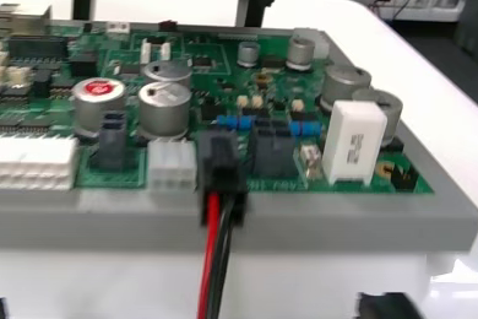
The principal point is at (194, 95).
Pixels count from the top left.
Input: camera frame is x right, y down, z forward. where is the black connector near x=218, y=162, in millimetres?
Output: (7, 19, 137)
